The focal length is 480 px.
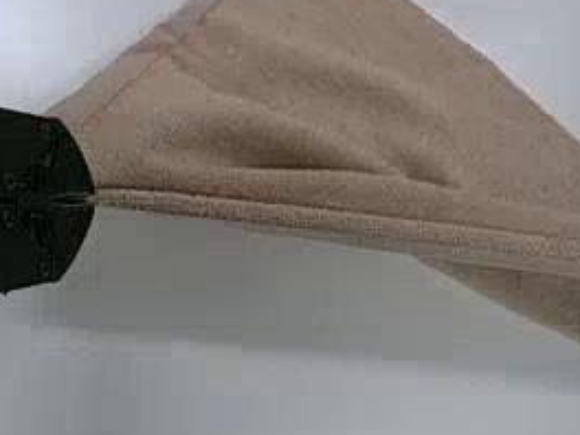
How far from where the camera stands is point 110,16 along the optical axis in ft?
0.939

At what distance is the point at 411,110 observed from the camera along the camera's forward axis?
325 mm

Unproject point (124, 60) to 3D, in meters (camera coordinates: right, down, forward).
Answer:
(-0.098, -0.093, 0.270)

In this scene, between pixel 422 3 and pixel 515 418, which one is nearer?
pixel 515 418

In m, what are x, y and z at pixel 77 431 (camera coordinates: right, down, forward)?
(-0.097, 0.098, 0.212)

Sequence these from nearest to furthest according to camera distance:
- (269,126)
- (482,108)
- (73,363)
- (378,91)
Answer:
(73,363) → (269,126) → (378,91) → (482,108)

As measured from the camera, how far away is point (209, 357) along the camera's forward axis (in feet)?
0.801

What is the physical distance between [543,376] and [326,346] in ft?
0.486

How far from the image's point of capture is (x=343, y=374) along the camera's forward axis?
10.49 inches

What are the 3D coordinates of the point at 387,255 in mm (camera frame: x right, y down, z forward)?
(60, 23, 301)

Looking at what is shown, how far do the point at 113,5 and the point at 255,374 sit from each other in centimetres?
24.0

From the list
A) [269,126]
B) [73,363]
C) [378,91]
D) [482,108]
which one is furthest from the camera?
[482,108]

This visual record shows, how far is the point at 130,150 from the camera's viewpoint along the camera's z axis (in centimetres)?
24.3

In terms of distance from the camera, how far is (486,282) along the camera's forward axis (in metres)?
0.312

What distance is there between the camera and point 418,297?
300mm

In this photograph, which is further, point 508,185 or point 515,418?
point 508,185

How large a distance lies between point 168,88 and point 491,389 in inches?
10.29

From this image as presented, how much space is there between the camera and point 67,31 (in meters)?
0.272

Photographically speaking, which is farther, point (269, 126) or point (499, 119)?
point (499, 119)

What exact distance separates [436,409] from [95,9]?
314mm

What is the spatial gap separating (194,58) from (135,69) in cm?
3.8

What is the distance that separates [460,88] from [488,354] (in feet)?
0.617

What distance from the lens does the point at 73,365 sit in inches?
8.66
